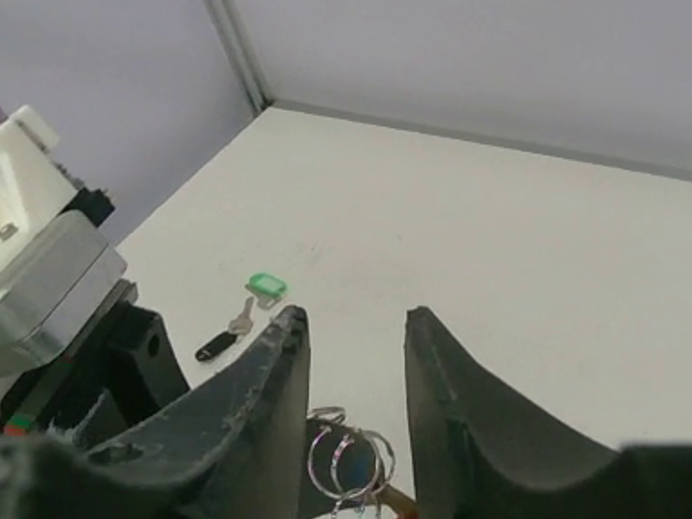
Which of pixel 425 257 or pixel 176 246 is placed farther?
pixel 176 246

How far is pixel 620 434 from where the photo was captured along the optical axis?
0.542 meters

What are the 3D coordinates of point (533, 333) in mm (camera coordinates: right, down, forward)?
(170, 66, 631)

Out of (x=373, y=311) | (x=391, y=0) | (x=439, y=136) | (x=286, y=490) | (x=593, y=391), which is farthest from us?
(x=439, y=136)

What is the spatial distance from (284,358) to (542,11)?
2.277 feet

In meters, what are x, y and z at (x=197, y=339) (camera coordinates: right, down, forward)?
(-0.154, 0.082, 0.740)

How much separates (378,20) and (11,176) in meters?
0.720

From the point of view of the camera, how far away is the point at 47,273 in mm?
188

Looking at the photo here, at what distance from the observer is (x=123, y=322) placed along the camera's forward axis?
0.250 metres

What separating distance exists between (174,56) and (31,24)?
20.7cm

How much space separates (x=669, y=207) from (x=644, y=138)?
94 mm

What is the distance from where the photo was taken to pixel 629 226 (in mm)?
691

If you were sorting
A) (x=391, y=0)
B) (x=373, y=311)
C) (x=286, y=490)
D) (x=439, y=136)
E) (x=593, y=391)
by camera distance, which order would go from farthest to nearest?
(x=439, y=136) → (x=391, y=0) → (x=373, y=311) → (x=593, y=391) → (x=286, y=490)

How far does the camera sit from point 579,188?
74.9cm

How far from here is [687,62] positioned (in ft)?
2.166

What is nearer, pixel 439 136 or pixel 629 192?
pixel 629 192

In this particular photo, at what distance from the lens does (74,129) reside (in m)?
0.878

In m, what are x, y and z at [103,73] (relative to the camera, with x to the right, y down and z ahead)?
(-0.306, -0.236, 0.888)

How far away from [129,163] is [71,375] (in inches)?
30.29

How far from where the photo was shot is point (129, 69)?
91.5 centimetres

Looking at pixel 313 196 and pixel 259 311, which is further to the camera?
pixel 313 196

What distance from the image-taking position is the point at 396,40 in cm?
85.4

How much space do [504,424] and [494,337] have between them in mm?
568
